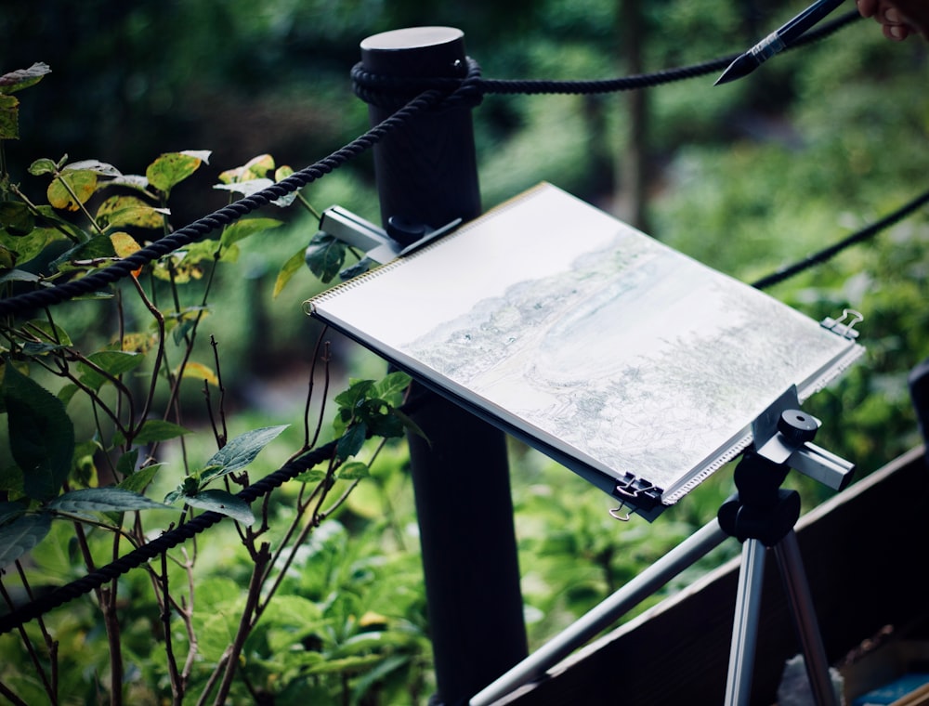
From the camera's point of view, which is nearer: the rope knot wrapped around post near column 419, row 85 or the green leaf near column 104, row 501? The green leaf.
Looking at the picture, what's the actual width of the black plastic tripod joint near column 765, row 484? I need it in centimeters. Approx. 6.1 cm.
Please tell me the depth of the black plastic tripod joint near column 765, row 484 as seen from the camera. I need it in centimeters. Approx. 109.8 cm.
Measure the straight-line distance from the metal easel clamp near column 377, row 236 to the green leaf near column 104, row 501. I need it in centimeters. Approx. 37.5 cm.
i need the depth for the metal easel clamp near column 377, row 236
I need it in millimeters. Approx. 1226 mm.
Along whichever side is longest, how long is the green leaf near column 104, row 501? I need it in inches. Approx. 3.7 in.
